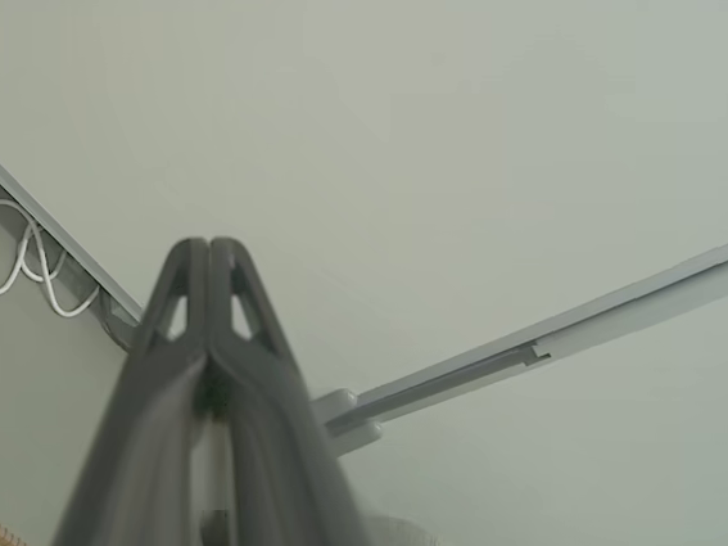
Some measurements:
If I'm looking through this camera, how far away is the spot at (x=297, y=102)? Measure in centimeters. 69.2
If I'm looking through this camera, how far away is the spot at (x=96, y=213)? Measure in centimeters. 75.2
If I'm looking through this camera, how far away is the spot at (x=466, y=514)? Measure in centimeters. 117.7
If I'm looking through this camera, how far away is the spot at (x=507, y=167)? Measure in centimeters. 77.0
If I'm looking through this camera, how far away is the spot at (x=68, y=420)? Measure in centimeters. 74.4
